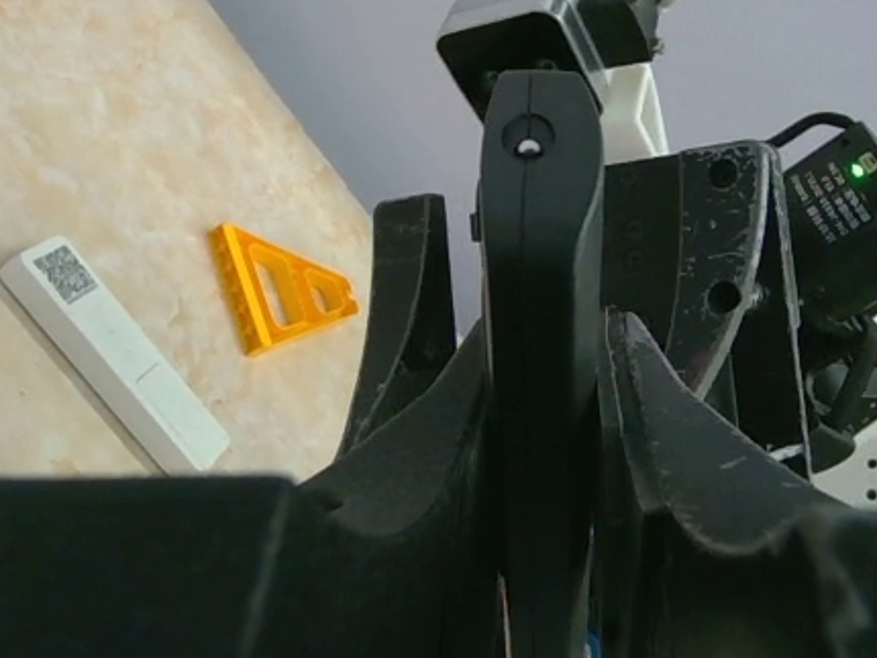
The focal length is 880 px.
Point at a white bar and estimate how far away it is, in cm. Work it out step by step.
Location: (68, 300)
Edge pixels: (88, 381), (144, 335)
Size in the image = sqrt((144 - 88)^2 + (381 - 335)^2) = 72 px
True size ≈ 3.7 cm
Depth = focal length * true size / size in the image = 880 * 3.7 / 72 = 45.2 cm
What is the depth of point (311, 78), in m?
0.852
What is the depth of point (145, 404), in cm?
46.8
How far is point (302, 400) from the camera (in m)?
0.611
